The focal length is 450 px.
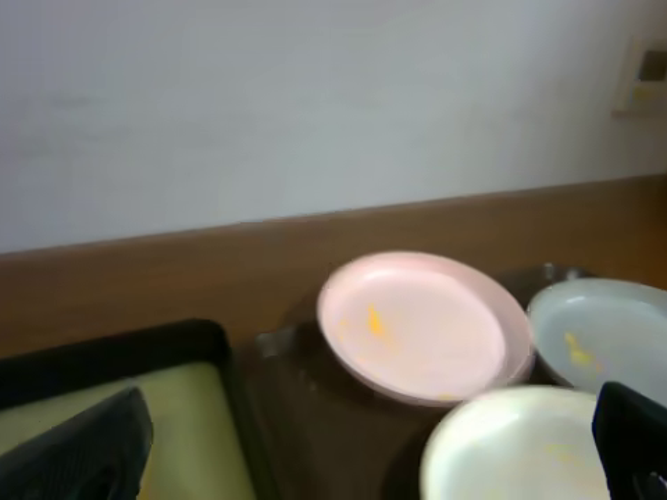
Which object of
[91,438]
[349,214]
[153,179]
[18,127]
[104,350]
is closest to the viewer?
[91,438]

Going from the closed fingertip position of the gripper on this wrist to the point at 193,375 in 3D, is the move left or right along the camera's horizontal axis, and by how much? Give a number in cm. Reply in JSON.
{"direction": "left", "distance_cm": 11.8}

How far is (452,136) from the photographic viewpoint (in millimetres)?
705

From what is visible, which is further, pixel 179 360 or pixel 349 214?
pixel 349 214

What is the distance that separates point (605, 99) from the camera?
0.777 metres

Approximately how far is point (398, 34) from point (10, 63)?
1.462 feet

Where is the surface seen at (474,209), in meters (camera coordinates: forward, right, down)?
(0.726, 0.233, -0.068)

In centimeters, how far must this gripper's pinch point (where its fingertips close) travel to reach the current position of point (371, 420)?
25.3

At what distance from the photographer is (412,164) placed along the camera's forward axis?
70.5cm

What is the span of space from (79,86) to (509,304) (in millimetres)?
515

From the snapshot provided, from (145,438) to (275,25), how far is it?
0.554 m

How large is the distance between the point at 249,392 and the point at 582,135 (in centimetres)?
77.2

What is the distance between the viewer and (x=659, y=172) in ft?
3.017

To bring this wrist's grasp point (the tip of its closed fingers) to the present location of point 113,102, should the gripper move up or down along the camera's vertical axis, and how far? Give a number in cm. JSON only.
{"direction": "up", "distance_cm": 20.3}

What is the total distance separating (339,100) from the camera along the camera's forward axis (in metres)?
0.621

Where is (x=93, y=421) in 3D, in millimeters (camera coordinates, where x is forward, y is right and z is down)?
(81, -41, 30)

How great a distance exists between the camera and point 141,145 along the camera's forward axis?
0.567 m

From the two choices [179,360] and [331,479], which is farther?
[179,360]

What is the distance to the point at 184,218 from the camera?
62.3cm

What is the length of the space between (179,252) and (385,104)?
0.345 metres

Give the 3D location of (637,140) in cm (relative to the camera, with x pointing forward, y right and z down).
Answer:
(85.2, 61.2, -22.1)

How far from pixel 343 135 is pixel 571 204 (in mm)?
426

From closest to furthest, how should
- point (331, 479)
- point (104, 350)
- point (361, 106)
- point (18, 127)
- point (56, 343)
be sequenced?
point (331, 479)
point (104, 350)
point (56, 343)
point (18, 127)
point (361, 106)

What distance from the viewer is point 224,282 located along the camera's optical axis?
50.9 cm

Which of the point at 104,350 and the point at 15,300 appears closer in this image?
the point at 104,350

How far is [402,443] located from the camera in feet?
1.019

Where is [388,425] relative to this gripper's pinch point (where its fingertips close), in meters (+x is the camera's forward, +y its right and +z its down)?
(0.230, 0.033, 0.094)
